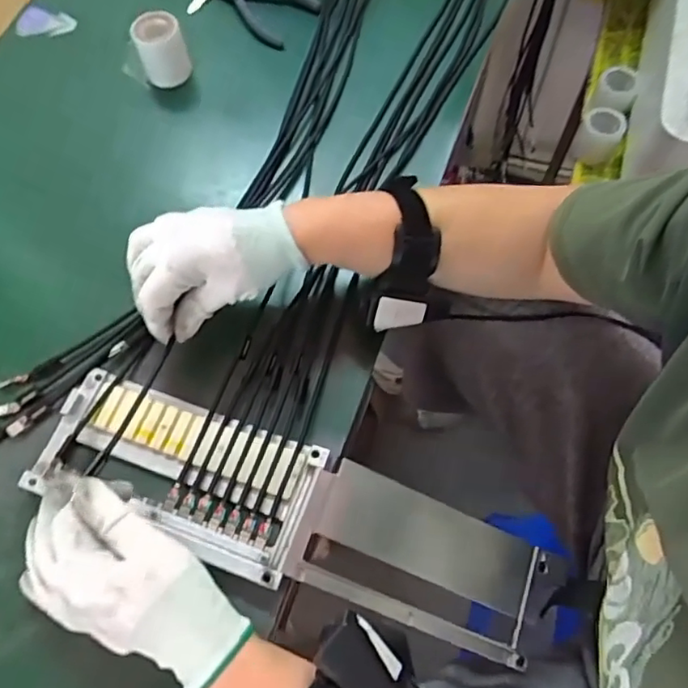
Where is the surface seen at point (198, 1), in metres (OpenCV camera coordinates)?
(-0.162, -0.383, 0.660)

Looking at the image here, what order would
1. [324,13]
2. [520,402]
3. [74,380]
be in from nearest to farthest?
[74,380] < [520,402] < [324,13]

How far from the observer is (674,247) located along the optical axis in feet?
1.059

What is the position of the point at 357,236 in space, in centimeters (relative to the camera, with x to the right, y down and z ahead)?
(1.0, -7.8, 43.1)

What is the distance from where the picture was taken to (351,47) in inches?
24.17

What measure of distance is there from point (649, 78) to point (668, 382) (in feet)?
1.960

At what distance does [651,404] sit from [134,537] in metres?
0.313

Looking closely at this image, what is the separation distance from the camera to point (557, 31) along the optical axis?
3.627 feet

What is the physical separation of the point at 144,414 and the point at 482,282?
0.280 m

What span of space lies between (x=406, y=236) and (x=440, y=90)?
265 millimetres

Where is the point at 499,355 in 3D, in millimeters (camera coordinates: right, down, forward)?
(132, 10, 503)

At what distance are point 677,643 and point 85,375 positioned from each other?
0.429 metres

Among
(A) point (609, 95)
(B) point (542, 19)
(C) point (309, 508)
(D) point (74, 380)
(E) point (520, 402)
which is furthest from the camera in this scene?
(B) point (542, 19)

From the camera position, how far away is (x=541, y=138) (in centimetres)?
136.7

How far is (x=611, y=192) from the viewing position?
0.395 meters

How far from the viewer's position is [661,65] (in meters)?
0.759

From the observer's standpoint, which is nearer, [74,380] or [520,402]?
[74,380]

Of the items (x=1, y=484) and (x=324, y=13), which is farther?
(x=324, y=13)

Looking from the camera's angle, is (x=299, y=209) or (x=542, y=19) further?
(x=542, y=19)

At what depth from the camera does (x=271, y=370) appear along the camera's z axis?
0.462 meters

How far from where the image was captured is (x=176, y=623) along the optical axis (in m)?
0.334

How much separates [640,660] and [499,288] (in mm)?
267

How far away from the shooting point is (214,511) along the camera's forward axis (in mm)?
420
